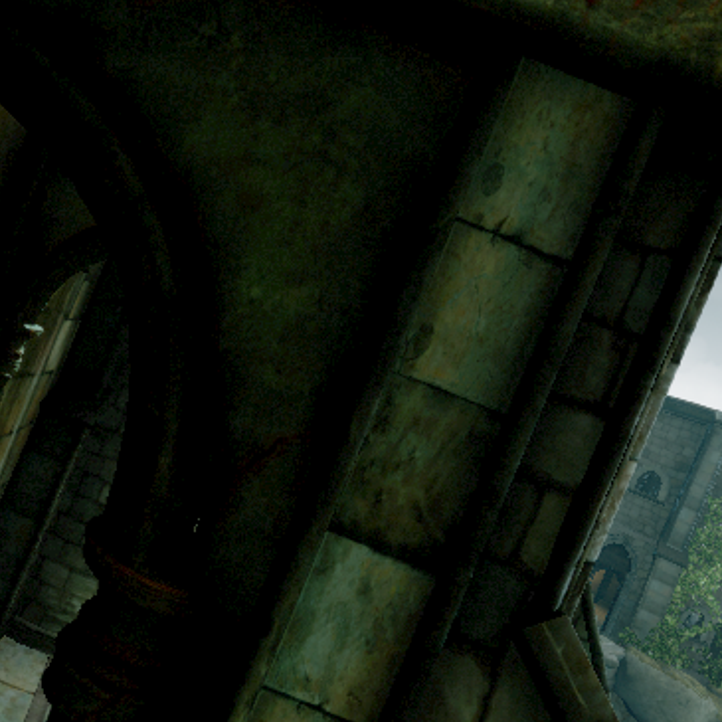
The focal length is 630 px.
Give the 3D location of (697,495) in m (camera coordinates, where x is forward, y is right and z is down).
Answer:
(27.11, 12.51, 5.11)

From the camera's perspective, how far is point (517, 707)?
2.02 m

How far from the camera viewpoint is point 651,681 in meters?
24.6

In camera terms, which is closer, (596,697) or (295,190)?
(295,190)

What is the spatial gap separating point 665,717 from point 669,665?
230cm

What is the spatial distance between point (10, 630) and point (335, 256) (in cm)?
1054

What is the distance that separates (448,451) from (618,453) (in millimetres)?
502

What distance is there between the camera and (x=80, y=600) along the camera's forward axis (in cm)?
986

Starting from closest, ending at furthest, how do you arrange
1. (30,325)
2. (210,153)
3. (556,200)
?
(210,153), (556,200), (30,325)

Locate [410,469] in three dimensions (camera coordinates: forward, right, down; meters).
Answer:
(1.88, 0.12, 0.31)

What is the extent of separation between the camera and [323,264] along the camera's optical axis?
6.10ft

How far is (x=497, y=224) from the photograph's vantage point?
188 centimetres

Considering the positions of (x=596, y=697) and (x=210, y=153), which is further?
(x=596, y=697)

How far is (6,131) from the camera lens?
16.1 ft

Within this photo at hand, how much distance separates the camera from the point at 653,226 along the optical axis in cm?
201

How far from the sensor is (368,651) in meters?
1.88

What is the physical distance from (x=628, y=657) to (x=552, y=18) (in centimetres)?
2770

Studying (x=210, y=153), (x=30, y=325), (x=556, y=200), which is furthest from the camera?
(x=30, y=325)

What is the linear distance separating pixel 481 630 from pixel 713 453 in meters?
28.3

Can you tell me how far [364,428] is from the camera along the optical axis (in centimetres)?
182

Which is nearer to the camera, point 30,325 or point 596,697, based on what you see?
point 596,697

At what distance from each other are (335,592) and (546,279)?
3.54 ft

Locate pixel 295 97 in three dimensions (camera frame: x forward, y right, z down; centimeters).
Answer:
(182, -20, -77)
